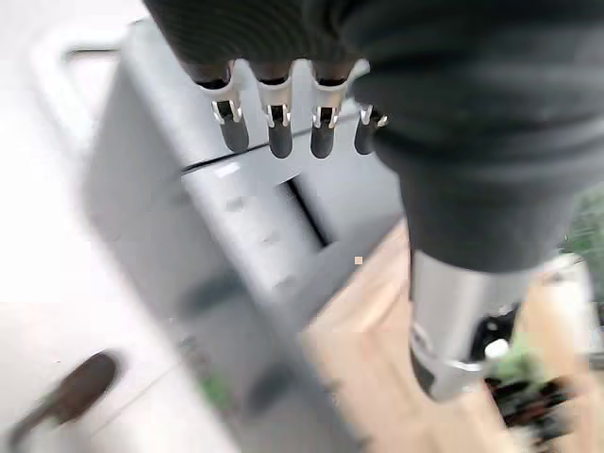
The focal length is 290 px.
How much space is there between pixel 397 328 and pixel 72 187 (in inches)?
24.62

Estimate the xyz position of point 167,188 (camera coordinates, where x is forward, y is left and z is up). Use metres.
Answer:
(0.330, 0.159, 0.062)

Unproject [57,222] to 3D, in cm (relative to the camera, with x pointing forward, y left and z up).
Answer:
(52.6, 45.1, 3.8)

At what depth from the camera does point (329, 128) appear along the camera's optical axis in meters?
0.162

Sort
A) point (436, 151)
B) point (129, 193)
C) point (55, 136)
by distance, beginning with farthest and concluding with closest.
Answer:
point (55, 136) → point (129, 193) → point (436, 151)

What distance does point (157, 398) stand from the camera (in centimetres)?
55.9

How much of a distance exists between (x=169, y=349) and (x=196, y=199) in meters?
0.426

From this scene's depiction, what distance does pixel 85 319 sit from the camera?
519 millimetres

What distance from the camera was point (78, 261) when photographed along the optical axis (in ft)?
1.748

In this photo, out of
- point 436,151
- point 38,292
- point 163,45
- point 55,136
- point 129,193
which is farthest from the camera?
point 55,136

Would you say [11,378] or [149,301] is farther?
[149,301]

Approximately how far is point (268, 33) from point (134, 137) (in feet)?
1.063

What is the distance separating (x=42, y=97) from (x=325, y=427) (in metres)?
0.752

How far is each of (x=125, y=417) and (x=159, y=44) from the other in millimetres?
580

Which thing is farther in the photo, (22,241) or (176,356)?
(176,356)

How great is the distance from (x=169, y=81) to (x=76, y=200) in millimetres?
409

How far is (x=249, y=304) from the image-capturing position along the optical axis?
32.7 centimetres

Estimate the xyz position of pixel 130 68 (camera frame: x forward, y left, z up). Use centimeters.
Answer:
(27.6, 16.7, 16.4)

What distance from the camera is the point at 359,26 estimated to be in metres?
0.053

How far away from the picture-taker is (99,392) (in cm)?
48.1

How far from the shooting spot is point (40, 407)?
1.464ft

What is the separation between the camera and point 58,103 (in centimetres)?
56.7

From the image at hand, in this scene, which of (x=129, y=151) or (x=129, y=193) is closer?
(x=129, y=151)
